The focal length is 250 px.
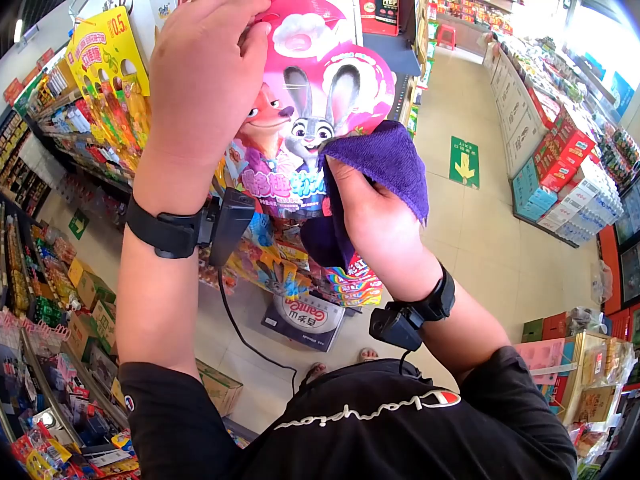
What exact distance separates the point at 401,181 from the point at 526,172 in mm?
2112

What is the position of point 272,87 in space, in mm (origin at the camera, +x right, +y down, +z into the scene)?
(-36, -117, 160)

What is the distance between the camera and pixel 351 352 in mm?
1282

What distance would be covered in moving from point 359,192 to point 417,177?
46 mm

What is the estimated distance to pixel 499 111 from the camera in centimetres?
196.2

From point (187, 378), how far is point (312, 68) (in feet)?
1.023

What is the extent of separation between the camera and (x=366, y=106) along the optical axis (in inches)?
6.48

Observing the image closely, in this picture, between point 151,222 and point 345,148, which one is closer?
point 151,222

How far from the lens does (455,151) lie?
6.012 feet

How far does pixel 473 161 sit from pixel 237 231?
7.323 feet

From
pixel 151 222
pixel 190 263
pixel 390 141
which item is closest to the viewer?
pixel 151 222

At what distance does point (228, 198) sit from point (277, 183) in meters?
0.046

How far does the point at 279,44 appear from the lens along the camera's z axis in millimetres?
143

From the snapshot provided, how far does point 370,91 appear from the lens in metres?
0.156

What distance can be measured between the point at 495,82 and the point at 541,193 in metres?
2.088

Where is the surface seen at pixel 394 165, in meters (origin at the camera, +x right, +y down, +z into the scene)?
(0.055, -0.055, 0.170)

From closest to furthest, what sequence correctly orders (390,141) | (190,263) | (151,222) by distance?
1. (151,222)
2. (390,141)
3. (190,263)

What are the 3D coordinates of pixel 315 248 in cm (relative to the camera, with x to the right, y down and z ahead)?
(-0.6, 1.1, 30.8)

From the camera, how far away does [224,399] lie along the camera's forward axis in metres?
1.064

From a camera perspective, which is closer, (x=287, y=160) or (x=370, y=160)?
(x=370, y=160)

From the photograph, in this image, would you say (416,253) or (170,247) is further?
(416,253)

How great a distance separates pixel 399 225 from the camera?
0.179 metres

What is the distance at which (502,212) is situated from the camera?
1563mm
